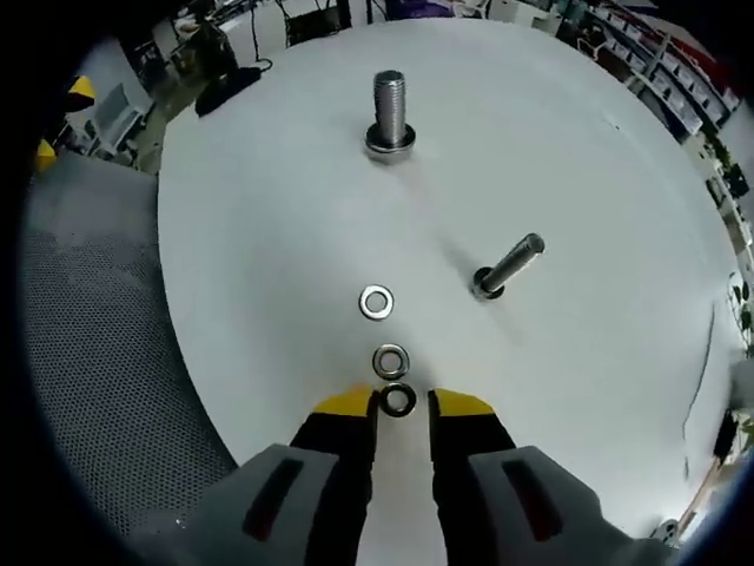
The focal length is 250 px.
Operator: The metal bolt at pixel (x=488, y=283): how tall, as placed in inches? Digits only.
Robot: 2.3
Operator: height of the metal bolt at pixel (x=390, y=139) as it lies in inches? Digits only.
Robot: 2.6
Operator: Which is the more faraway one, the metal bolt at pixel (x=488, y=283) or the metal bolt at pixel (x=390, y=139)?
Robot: metal bolt at pixel (x=390, y=139)
